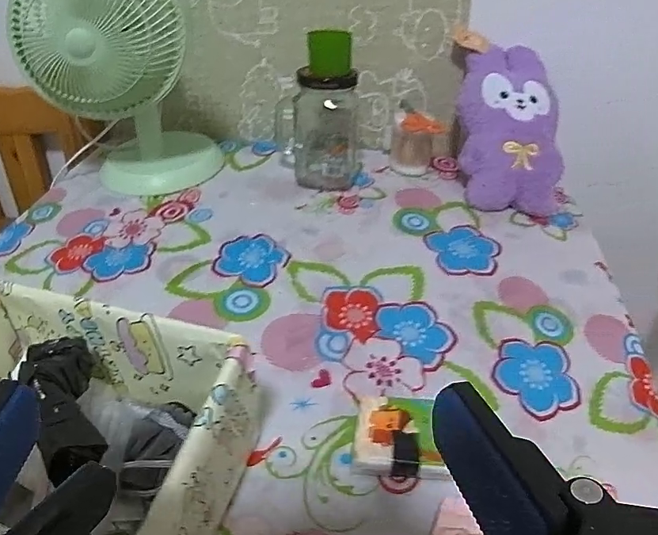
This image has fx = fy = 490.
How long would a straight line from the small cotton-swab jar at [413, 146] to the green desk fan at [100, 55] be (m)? approximately 0.391 meters
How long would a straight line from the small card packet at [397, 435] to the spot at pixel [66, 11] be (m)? approximately 0.484 meters
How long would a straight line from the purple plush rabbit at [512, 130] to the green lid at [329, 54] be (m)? approximately 0.232 meters
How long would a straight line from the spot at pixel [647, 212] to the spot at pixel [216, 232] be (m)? approximately 0.695 meters
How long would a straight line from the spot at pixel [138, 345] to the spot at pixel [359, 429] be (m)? approximately 0.147 meters
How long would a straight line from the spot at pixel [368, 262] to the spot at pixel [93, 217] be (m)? approximately 0.327 meters
